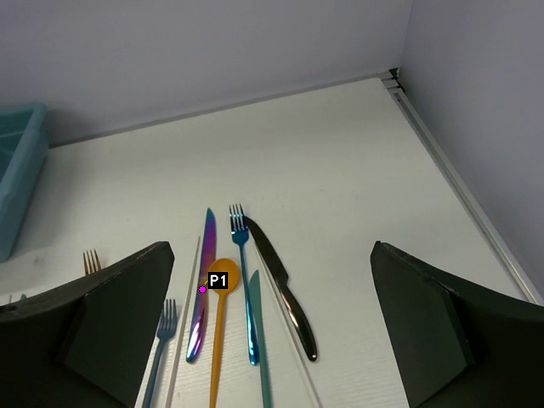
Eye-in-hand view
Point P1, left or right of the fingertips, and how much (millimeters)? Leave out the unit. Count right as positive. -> -85
